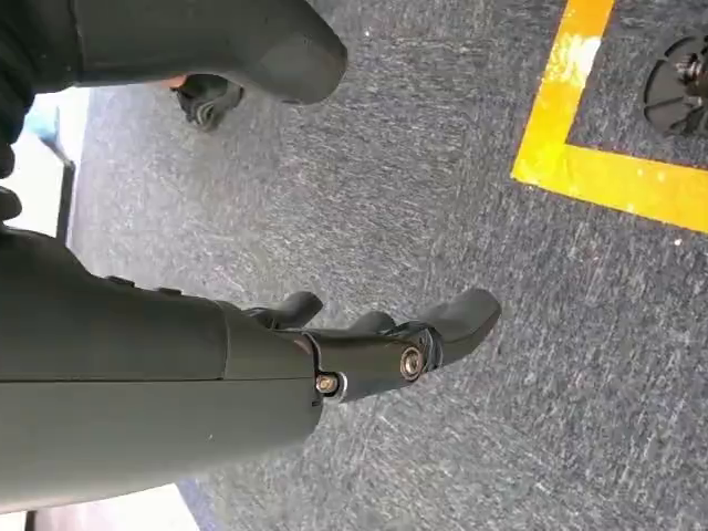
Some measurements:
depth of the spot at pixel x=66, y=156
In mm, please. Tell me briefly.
Close to 2195 millimetres.
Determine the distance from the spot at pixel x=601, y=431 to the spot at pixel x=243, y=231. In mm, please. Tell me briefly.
About 676 millimetres apart.
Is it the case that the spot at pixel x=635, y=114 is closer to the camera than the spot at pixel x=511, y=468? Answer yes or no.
yes
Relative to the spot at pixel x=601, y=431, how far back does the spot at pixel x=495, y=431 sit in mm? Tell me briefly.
Around 80 millimetres deeper.
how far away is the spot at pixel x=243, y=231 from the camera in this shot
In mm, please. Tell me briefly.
Approximately 899 millimetres.
